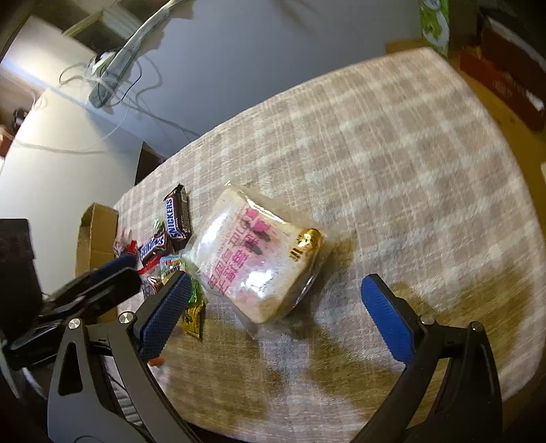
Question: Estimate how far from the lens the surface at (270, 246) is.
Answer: 15.1 centimetres

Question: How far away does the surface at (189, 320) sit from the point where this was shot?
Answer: 20.0 centimetres

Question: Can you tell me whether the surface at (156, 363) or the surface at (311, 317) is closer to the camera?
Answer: the surface at (311, 317)

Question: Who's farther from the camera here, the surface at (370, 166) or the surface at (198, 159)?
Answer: the surface at (198, 159)

